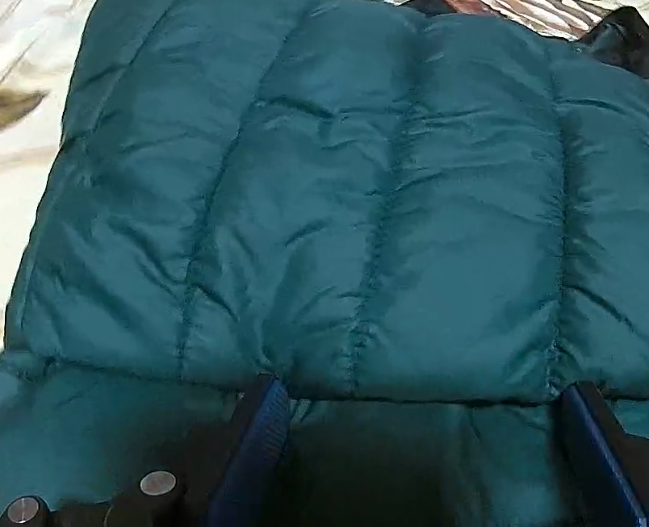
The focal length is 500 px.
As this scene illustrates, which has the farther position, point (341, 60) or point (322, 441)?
point (341, 60)

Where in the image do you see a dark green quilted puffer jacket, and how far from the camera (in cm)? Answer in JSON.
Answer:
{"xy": [429, 195], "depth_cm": 12.8}

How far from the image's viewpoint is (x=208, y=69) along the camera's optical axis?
152mm

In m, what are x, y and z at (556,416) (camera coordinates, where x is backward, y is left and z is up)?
(-0.109, -0.056, -0.038)

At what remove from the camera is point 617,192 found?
4.99 inches

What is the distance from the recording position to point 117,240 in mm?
129

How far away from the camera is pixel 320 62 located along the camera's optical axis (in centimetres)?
15.1

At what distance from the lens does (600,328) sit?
0.11 m

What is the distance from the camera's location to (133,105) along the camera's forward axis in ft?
0.47

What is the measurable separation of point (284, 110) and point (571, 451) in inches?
4.79

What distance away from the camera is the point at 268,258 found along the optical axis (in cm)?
12.5

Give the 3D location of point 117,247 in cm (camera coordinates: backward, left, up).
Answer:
(-12.9, 5.7, 0.4)

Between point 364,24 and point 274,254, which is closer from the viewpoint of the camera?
point 274,254

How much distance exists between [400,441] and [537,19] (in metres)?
0.38

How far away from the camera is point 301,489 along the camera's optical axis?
0.349 feet

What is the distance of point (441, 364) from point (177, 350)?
0.217 ft

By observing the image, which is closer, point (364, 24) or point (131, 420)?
point (131, 420)

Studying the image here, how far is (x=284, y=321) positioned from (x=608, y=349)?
81 mm
